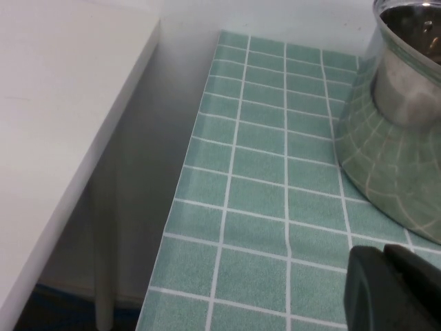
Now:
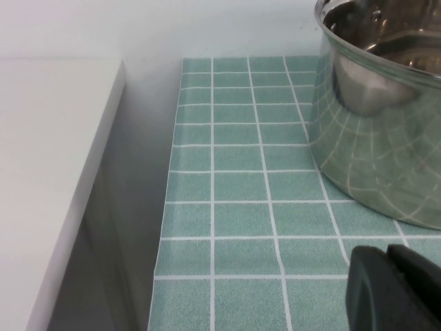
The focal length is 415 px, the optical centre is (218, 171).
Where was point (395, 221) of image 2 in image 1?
[405, 230]
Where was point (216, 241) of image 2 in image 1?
[228, 212]
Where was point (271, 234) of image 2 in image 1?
[283, 217]
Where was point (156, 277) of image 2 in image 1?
[165, 233]
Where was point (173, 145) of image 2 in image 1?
[199, 112]
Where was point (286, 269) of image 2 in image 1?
[294, 253]
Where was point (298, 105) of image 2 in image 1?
[328, 100]
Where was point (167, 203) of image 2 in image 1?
[185, 166]
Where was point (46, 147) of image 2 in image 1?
[73, 87]
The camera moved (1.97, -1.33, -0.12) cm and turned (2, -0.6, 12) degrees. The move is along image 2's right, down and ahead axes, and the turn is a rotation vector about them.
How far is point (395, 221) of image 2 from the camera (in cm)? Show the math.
Match in image 1: (405, 230)
Lens distortion: small
Corrected for the turn = (405, 230) rotated by (-2, 0.6, -12) degrees = (421, 204)
Disparity in x = 421 - 395 = 26 px
Pixels from centre = 421 - 218 = 203 px
Depth = (focal length * move right - pixels from centre * move ahead) / disparity = (415 * 1.97 - 203 * (-0.12)) / 26 = (817.55 - (-24.36)) / 26 = 841.91 / 26 = 32.4 cm
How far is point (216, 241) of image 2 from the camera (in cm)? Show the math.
Match in image 1: (228, 212)
Lens distortion: small
Corrected for the turn = (228, 212) rotated by (-2, 0.6, -12) degrees = (242, 223)
Disparity in x = 242 - 216 = 26 px
Pixels from centre = 242 - 218 = 24 px
Depth = (focal length * move right - pixels from centre * move ahead) / disparity = (415 * 1.97 - 24 * (-0.12)) / 26 = (817.55 - (-2.88)) / 26 = 820.43 / 26 = 31.6 cm
